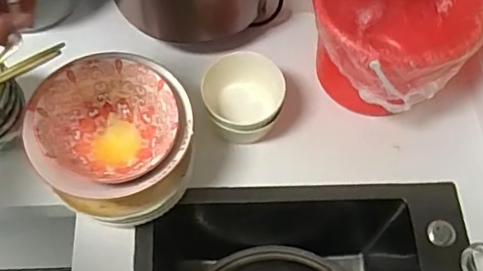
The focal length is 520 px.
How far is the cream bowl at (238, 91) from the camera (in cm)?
73.9
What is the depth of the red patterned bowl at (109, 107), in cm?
63.7
